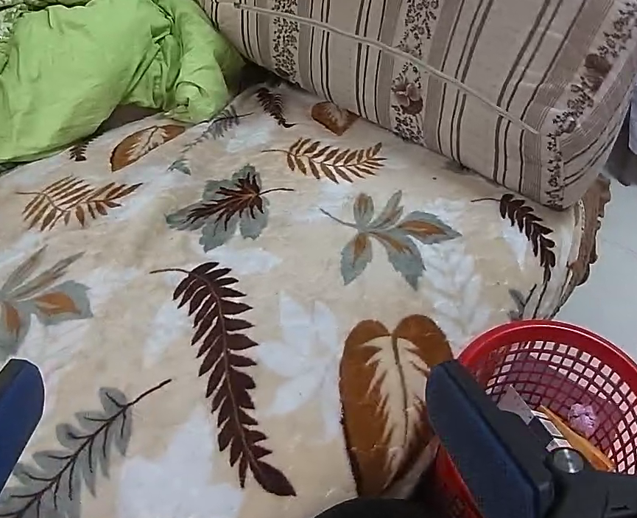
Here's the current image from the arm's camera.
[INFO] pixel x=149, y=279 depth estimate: 39.9 centimeters
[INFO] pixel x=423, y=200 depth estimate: 53.7 centimeters
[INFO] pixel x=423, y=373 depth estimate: 34.3 centimeters
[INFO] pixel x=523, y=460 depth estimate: 7.7 centimeters
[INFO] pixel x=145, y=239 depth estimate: 45.1 centimeters
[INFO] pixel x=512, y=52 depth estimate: 46.4 centimeters
